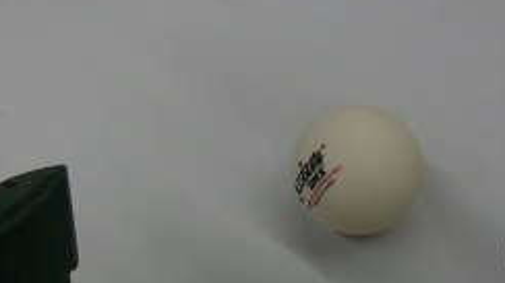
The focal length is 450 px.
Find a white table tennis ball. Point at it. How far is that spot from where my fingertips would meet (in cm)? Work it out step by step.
Where the fingertips would meet: at (289, 180), depth ≈ 11.2 cm
White table tennis ball: at (357, 172), depth ≈ 12.2 cm
Ahead = object depth - fingertip depth = 12.2 - 11.2 = 1.0 cm
Right of the fingertips ≈ 1.9 cm
Down from the fingertips ≈ -0.2 cm
Straight-line distance = √(ahead² + right² + down²) = √(1.0² + 1.9² + (-0.2)²) = 2.2 cm
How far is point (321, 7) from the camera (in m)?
0.196
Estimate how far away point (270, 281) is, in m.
0.142
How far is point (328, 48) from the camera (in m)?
0.186
